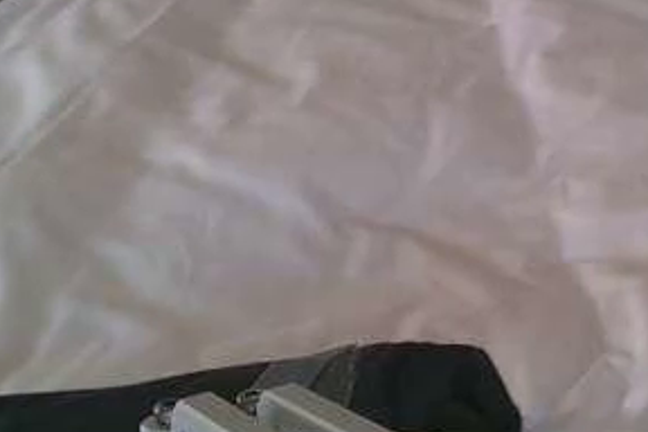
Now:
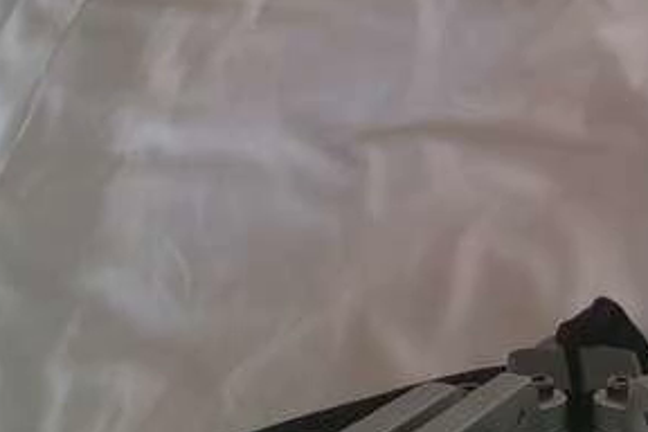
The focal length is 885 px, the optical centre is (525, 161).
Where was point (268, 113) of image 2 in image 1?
[289, 176]
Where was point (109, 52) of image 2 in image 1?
[158, 79]
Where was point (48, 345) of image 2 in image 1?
[57, 281]
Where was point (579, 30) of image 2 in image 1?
[541, 204]
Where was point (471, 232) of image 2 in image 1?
[419, 310]
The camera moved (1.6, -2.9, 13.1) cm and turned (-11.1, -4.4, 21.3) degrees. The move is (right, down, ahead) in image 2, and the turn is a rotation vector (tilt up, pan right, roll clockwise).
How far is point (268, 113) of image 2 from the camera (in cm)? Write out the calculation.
Match in image 1: (289, 176)
Lens distortion: small
Without the rotation = (289, 176) rotated by (11.1, 4.4, -21.3) degrees = (348, 80)
Disparity in x = 348 - 268 = 80 px
Pixels from centre = 348 - 525 = -177 px
Depth = (focal length × move right - pixels from centre × move ahead) / disparity = (885 × 1.6 - (-177) × 13.1) / 80 = (1416 - (-2318.7)) / 80 = 3734.7 / 80 = 46.7 cm
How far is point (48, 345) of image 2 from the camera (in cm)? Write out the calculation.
Match in image 1: (57, 281)
Lens distortion: small
Without the rotation = (57, 281) rotated by (11.1, 4.4, -21.3) degrees = (189, 252)
Disparity in x = 189 - 48 = 141 px
Pixels from centre = 189 - 525 = -336 px
Depth = (focal length × move right - pixels from centre × move ahead) / disparity = (885 × 1.6 - (-336) × 13.1) / 141 = (1416 - (-4401.6)) / 141 = 5817.6 / 141 = 41.3 cm
